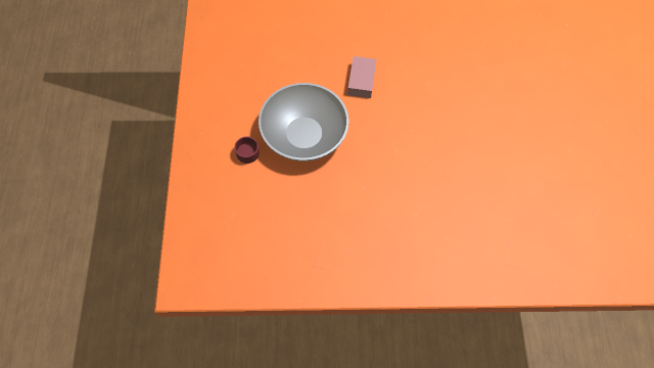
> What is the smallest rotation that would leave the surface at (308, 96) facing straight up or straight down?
About 46 deg.
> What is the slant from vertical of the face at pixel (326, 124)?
About 59 deg.
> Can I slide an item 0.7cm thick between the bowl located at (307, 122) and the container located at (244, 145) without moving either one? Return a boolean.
True
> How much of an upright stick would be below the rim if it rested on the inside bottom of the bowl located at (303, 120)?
About 3.6cm.
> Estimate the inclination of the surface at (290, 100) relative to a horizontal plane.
About 43 deg.
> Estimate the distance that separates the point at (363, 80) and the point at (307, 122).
About 11.3cm.
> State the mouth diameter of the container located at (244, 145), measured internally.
About 3.2cm.
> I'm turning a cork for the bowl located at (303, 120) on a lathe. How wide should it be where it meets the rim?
About 12.8cm.
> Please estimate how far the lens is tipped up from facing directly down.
About 26 deg.
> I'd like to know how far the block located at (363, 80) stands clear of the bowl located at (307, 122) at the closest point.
About 3.5cm.
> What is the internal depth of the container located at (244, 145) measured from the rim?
About 1.6cm.
